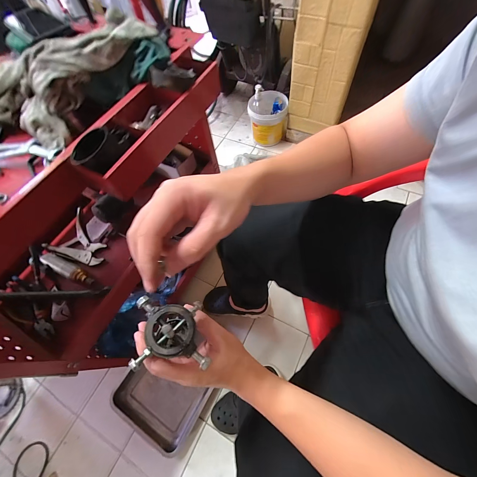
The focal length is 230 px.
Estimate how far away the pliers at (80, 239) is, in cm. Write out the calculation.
Edges: (45, 248), (108, 224)
Real size parallel to the image plane ≈ 19.5 cm
Size in pixels = √((108 − 45)² + (248 − 224)²) = 67 px
Depth = focal length × real size / size in pixels = 230 × 19.5 / 67 = 66.9 cm
